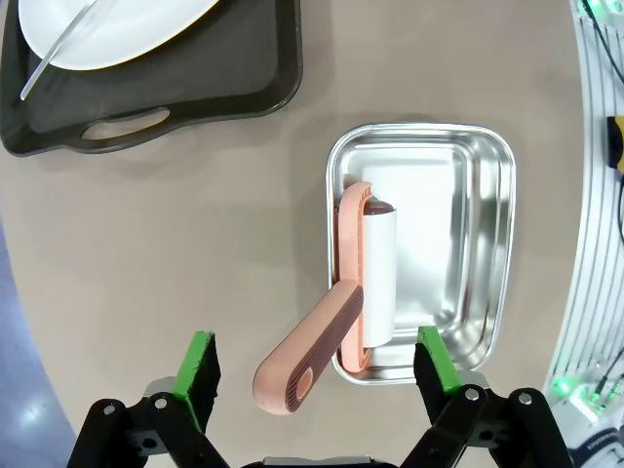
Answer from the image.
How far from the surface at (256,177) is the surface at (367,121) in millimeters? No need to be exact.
about 95 mm
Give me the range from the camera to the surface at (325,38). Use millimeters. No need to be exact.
about 239 mm
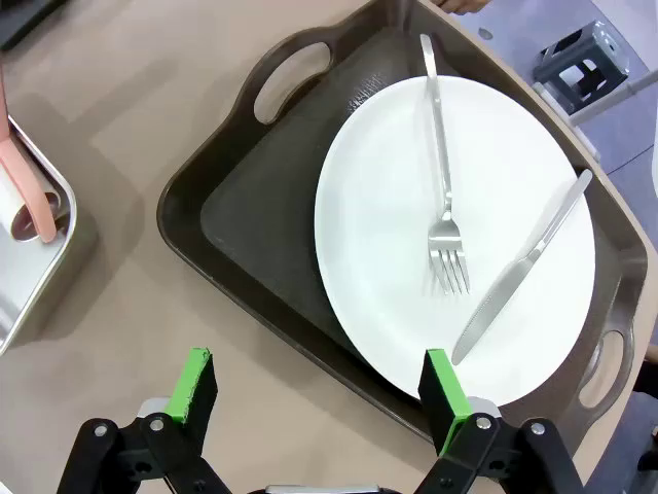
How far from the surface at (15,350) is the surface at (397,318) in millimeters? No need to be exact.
about 281 mm
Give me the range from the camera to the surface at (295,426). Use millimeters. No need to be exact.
about 237 mm
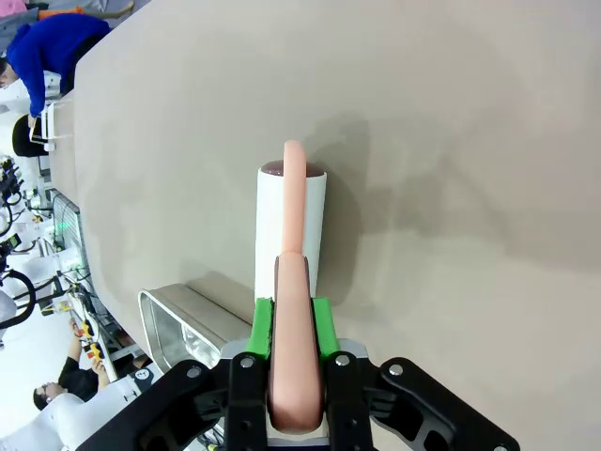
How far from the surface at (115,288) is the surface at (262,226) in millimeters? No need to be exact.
about 568 mm
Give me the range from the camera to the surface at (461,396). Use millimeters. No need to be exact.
about 198 mm
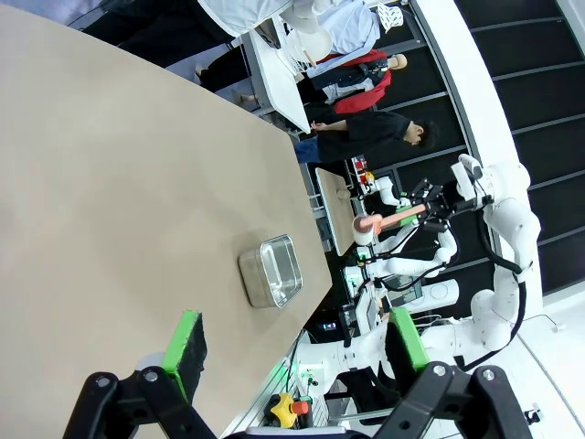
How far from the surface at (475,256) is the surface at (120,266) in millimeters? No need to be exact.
about 4470 mm
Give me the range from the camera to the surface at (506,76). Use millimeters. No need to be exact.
about 3411 mm
